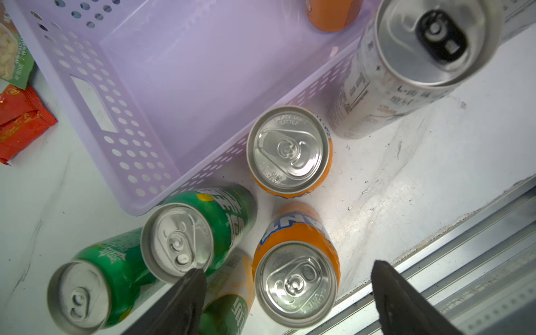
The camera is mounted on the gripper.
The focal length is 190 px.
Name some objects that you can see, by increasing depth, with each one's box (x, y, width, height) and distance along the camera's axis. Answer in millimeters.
1. white beverage can: [328, 0, 175, 139], 83 mm
2. orange soda can: [247, 106, 86, 92], 118 mm
3. orange soda can: [252, 202, 89, 127], 118 mm
4. green soda can: [141, 184, 116, 100], 131 mm
5. green soda can: [47, 228, 116, 107], 138 mm
6. green soda can: [198, 250, 57, 85], 168 mm
7. orange soda can: [305, 0, 58, 32], 198 mm
8. purple plastic basket: [4, 0, 375, 215], 244 mm

